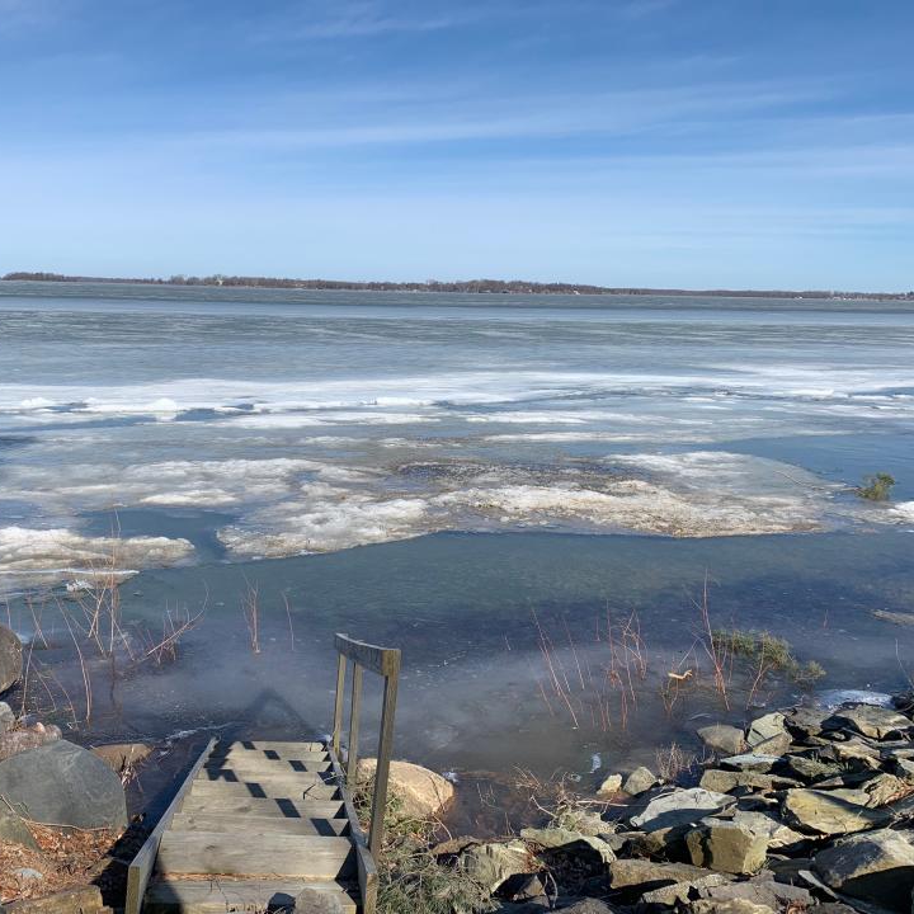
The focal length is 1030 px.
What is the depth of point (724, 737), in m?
8.00
